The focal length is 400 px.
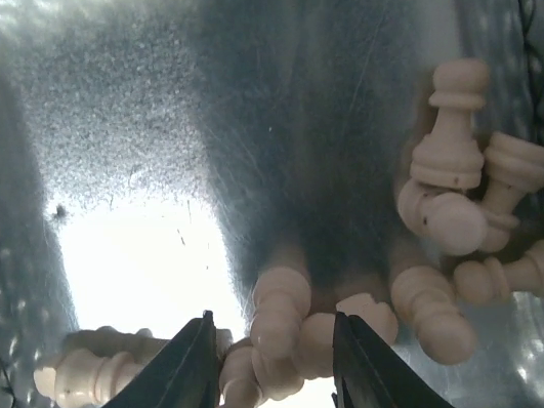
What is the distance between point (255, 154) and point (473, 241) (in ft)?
0.19

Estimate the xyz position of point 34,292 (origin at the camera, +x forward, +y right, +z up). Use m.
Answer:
(0.126, -0.076, -0.028)

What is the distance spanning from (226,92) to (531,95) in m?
0.08

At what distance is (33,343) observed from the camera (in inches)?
5.10

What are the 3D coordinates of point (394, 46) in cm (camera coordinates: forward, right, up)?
(10.0, 3.1, 4.0)

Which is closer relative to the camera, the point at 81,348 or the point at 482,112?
the point at 482,112

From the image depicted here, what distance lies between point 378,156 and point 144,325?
8.6 centimetres

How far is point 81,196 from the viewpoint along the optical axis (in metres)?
0.12

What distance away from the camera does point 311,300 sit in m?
0.12

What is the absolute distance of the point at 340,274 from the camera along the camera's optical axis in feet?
0.37

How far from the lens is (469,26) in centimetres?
9.7

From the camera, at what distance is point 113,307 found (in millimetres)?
124

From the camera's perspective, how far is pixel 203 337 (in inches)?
3.10

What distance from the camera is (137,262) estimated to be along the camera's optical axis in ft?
0.39

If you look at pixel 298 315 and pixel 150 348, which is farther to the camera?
pixel 150 348

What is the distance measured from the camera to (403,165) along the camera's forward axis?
0.11 metres

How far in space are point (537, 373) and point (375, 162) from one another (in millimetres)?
75

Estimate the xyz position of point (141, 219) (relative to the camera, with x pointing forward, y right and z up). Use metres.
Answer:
(0.117, -0.038, -0.005)

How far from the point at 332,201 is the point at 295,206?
1.0 cm

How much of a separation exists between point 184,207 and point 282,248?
0.03 metres

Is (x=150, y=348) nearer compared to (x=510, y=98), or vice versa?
(x=510, y=98)
